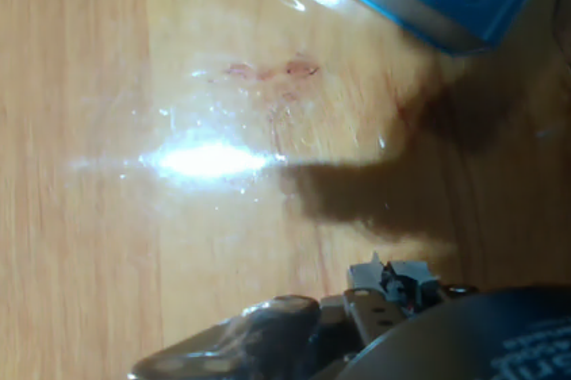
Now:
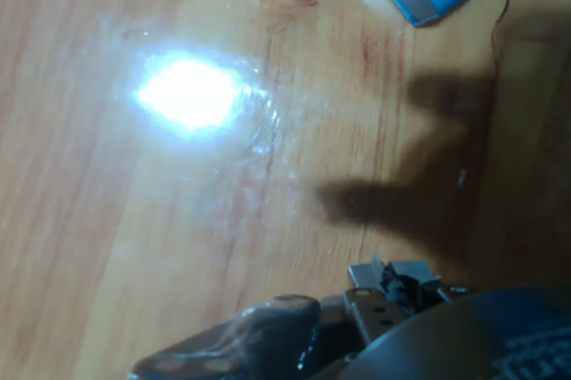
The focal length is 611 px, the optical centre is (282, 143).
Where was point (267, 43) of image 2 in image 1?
[274, 138]
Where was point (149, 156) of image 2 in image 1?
[177, 321]
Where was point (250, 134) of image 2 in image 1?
[291, 254]
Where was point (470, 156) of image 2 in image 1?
out of view
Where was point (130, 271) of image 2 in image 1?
out of view
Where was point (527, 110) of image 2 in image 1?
out of view
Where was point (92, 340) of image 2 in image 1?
out of view
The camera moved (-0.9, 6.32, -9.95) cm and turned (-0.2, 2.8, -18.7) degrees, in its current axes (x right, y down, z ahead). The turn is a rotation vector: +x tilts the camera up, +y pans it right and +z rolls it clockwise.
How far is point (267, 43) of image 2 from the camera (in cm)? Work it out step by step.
In image 1: (274, 138)
Lens distortion: small
Corrected for the turn = (274, 138) rotated by (0.2, -2.8, 18.7) degrees = (247, 129)
Shift in y = 129 − 43 = 86 px
Pixels from centre = 129 − 143 = -14 px
Depth = (focal length × move down − pixels from centre × move ahead) / shift = (611 × 6.32 − (-14) × (-9.95)) / 86 = (3861.52 − 139.3) / 86 = 3722.22 / 86 = 43.3 cm
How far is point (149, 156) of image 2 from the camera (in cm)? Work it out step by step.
In image 1: (177, 321)
Lens distortion: small
Corrected for the turn = (177, 321) rotated by (0.2, -2.8, 18.7) degrees = (95, 272)
Shift in y = 272 − 156 = 116 px
Pixels from centre = 272 − 143 = 129 px
Depth = (focal length × move down − pixels from centre × move ahead) / shift = (611 × 6.32 − 129 × (-9.95)) / 116 = (3861.52 − (-1283.55)) / 116 = 5145.07 / 116 = 44.4 cm
